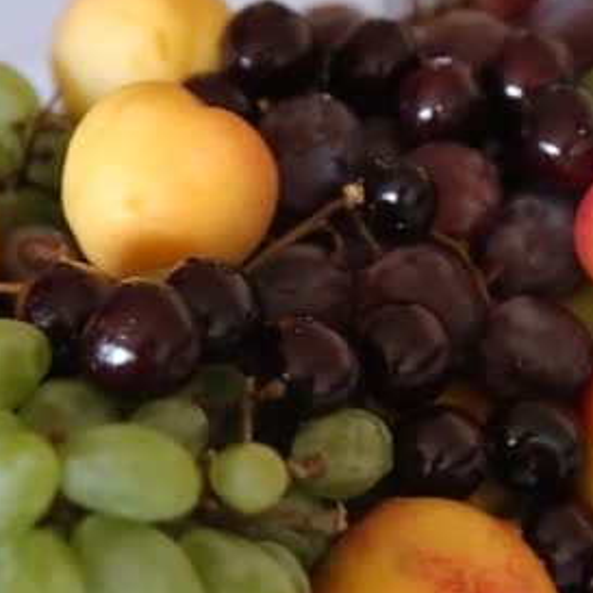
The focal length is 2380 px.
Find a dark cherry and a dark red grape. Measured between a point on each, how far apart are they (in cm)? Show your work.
Dark cherry: at (140, 342), depth ≈ 53.6 cm
Dark red grape: at (309, 153), depth ≈ 62.0 cm
Difference in the image plane ≈ 5.5 cm
Depth difference = 62.0 - 53.6 = 8.4 cm
Distance = √(difference in the image plane² + depth difference²) = √(5.5² + 8.4²) = 10.0 cm
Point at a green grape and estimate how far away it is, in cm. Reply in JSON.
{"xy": [131, 472], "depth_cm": 51.2}
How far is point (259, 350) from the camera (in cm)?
56.6
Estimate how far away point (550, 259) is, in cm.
61.9
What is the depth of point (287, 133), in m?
0.622
